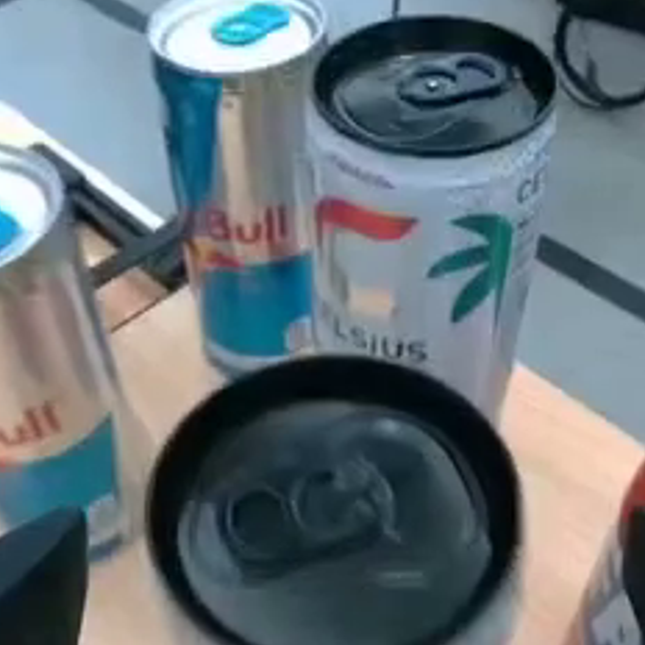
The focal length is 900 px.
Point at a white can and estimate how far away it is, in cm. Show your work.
Location: (435, 84)
Endpoints: (314, 192), (537, 225)
Apparent span = √((537 − 314)² + (225 − 192)²) = 225 px
Actual span ≈ 5.1 cm
Distance = focal length × actual span / apparent span = 900 × 5.1 / 225 = 20.4 cm
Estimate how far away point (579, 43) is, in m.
2.252
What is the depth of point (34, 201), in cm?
21.7
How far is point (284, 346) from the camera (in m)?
0.326
